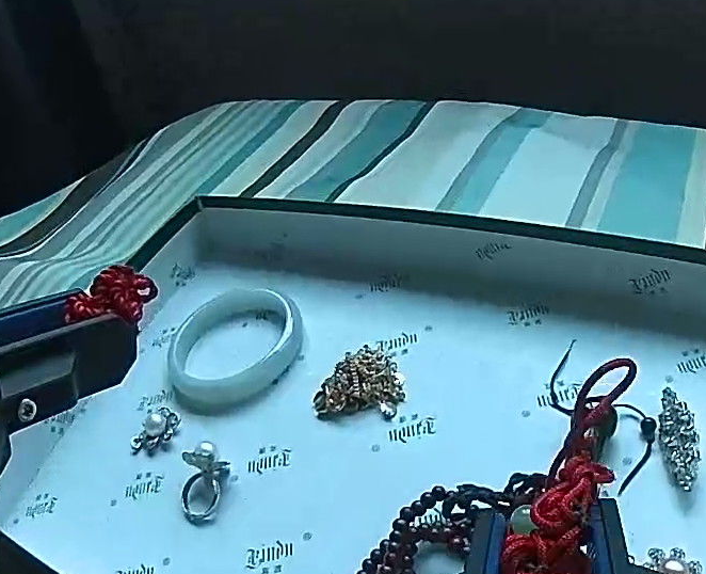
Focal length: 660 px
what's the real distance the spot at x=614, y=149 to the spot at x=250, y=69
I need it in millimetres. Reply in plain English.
Estimated: 597 mm.
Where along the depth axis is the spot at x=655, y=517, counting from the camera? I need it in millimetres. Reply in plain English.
Estimated at 190 mm.
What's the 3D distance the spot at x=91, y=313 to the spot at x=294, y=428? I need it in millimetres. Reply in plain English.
My estimate is 123 mm.
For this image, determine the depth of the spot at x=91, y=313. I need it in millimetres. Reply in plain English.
162 mm.
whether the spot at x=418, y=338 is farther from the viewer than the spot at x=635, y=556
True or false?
True
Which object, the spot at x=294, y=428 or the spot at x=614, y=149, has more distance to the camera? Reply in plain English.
It would be the spot at x=614, y=149.
